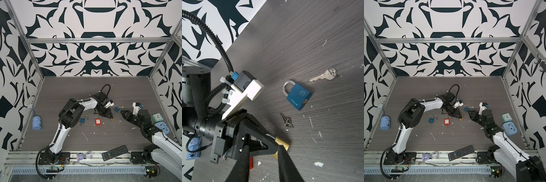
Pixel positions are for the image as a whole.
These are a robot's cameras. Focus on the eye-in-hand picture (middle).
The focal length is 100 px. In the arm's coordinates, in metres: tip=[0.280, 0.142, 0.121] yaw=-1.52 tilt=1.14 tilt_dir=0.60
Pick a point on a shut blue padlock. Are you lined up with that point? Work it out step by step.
Shut blue padlock: pixel (298, 96)
Where the gripper would land if lowered straight down: (315, 145)
Error right in the picture ≈ -0.007 m
Error up in the picture ≈ 0.076 m
Picture right, in the arm's axes = (cos(yaw), sin(yaw)) = (cos(-1.52), sin(-1.52)) = (0.051, -0.999)
Picture up, in the arm's axes = (-sin(yaw), cos(yaw)) = (0.999, 0.051)
Move = error right × picture right + error up × picture up = -0.007 × (0.051, -0.999) + 0.076 × (0.999, 0.051) = (0.076, 0.011) m
New position = tip + move = (0.280, 0.142) + (0.076, 0.011) = (0.356, 0.153) m
Distance to move = √(0.076² + 0.011²) = 0.077 m
Lined up (within 0.02 m)? 0.077 ≥ 0.02, so no
